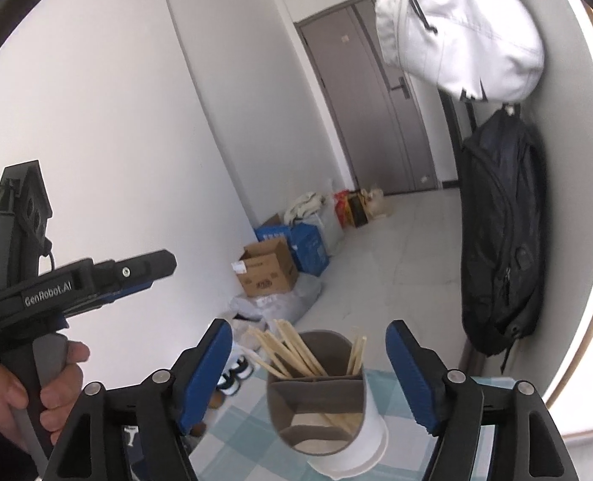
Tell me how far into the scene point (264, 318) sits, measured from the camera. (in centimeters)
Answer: Around 127.3 centimeters.
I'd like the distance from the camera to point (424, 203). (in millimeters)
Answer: It's roughly 1954 millimeters from the lens.
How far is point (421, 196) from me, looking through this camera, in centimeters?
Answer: The depth is 213.4 centimeters.
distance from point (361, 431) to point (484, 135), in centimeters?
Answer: That's roughly 45.1 centimeters.
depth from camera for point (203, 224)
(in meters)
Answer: It's about 1.236 meters away.
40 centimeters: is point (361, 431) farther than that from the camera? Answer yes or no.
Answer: No.
